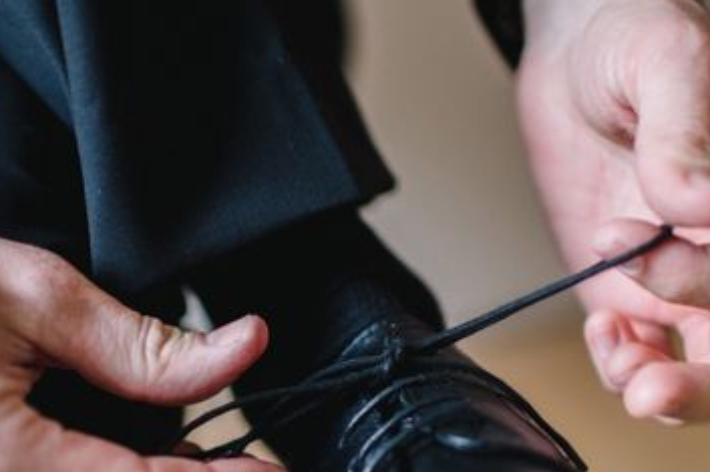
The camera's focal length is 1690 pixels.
The camera is separated from the black shoelace at pixel (x=391, y=386) by 50.3 centimeters.
The dark sock at pixel (x=312, y=292) has a depth from the camera of 54.4 centimeters.
